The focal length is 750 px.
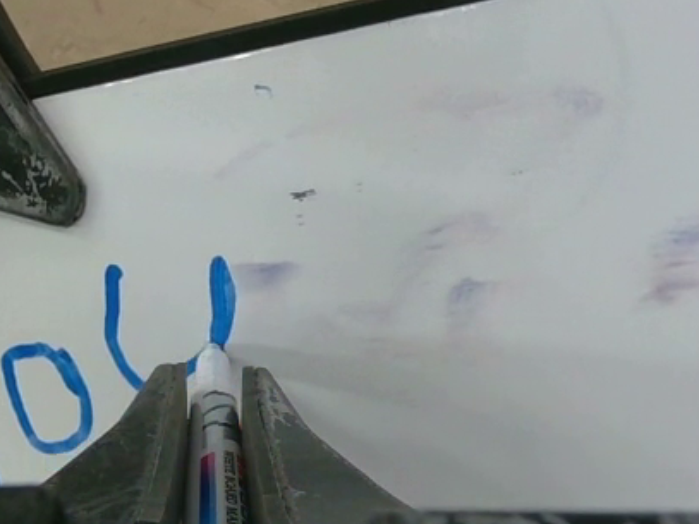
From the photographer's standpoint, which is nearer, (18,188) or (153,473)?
(153,473)

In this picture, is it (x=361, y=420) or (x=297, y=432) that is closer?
(x=297, y=432)

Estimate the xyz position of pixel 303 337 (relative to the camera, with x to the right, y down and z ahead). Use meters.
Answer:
(-0.012, 0.018, 0.179)

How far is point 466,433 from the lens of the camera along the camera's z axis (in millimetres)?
183

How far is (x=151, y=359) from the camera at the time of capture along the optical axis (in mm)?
181

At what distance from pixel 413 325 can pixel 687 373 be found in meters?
0.059

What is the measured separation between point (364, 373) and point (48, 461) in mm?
87

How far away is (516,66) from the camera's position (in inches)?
6.33

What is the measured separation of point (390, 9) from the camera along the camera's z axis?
0.519 feet

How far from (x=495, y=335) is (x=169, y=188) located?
0.269 feet

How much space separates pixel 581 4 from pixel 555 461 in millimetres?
101

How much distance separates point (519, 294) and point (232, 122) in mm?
75

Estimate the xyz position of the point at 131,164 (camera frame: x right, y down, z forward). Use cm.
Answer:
(-5.0, -2.3, 16.7)

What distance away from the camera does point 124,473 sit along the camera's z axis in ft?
0.282

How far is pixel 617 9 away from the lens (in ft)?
0.516

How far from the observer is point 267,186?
0.554 ft

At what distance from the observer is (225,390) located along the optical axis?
5.43 inches

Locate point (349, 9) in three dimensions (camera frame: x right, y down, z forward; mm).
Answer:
(0, -53, 159)

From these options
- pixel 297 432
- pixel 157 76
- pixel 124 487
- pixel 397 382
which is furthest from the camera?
pixel 397 382

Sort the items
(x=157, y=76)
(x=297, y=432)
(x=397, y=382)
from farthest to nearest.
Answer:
(x=397, y=382), (x=157, y=76), (x=297, y=432)

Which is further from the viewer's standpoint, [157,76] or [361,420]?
[361,420]

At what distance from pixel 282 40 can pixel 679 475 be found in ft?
0.427

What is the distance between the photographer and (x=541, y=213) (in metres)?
0.170
